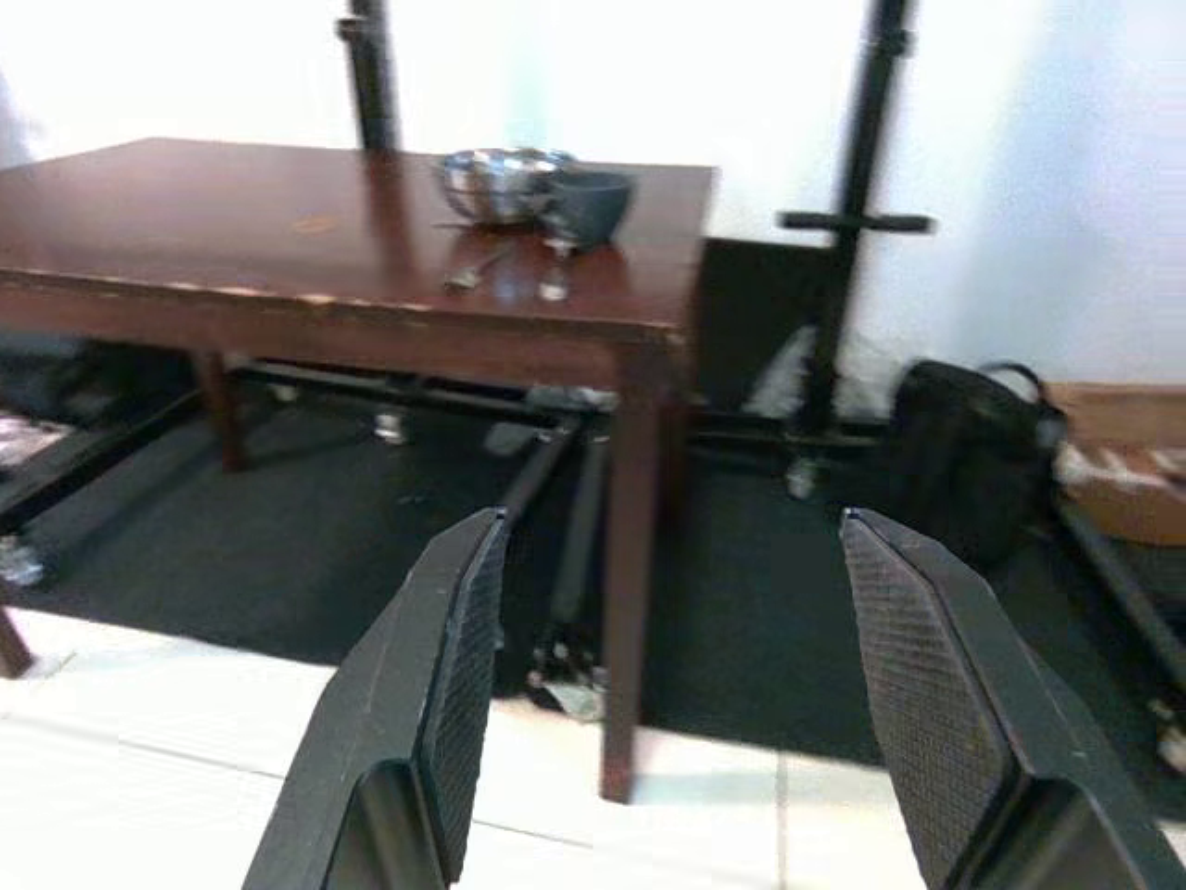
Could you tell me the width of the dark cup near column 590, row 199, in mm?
about 75 millimetres

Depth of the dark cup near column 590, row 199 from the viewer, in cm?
about 75.5 centimetres

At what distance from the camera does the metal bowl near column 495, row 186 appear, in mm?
about 796 millimetres

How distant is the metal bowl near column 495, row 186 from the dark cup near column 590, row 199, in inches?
about 4.4 inches

